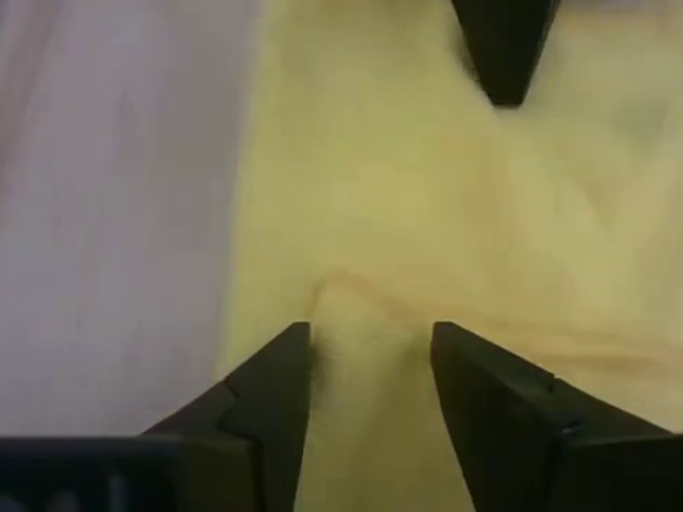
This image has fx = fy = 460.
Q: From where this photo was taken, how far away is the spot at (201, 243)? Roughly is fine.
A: 0.14 m.
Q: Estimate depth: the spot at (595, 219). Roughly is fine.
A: 0.14 m.
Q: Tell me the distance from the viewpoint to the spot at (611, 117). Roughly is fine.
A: 0.15 m.
